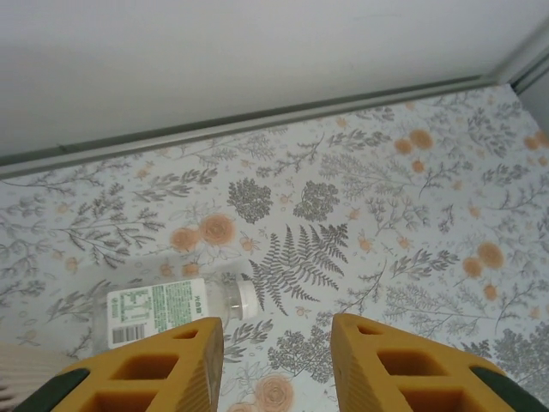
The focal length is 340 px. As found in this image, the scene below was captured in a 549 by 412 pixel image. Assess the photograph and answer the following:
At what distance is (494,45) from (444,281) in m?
0.470

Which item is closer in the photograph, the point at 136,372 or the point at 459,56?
the point at 136,372

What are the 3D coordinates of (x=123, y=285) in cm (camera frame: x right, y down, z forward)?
(-16.2, 8.7, 36.8)

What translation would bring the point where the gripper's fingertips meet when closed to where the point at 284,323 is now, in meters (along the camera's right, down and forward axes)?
(0.014, 0.099, 0.293)

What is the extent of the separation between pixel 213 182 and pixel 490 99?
1.762 feet

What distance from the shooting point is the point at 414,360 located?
2.79 inches

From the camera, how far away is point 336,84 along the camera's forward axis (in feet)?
1.816

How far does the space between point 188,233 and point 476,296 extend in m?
0.388

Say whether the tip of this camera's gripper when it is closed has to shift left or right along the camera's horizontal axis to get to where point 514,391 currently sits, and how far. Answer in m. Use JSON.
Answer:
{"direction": "right", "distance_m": 0.038}

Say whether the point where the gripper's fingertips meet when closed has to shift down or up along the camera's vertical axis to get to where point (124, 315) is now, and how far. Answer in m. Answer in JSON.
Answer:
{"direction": "down", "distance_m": 0.069}

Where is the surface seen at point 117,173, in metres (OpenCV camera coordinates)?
(-0.191, -0.040, 0.417)

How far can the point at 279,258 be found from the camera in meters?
0.415

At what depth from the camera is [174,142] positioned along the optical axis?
0.460 metres

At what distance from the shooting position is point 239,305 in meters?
0.346

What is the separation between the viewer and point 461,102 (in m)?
0.597

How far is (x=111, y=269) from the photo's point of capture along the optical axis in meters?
0.372

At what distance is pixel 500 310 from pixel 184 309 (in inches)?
16.23

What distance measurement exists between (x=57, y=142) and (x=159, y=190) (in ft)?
0.519

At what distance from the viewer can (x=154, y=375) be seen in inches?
2.87

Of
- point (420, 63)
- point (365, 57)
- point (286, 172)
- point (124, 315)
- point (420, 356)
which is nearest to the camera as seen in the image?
point (420, 356)

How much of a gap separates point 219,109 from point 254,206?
168 mm

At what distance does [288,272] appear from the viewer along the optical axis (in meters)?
0.411

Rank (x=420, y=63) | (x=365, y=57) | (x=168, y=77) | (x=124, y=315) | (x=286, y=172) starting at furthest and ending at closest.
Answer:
(x=420, y=63) → (x=365, y=57) → (x=286, y=172) → (x=168, y=77) → (x=124, y=315)

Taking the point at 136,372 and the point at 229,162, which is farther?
the point at 229,162

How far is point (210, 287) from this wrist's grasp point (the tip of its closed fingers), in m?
0.300

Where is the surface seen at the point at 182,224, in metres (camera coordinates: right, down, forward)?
(-0.107, 0.022, 0.408)

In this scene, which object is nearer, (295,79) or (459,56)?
(295,79)
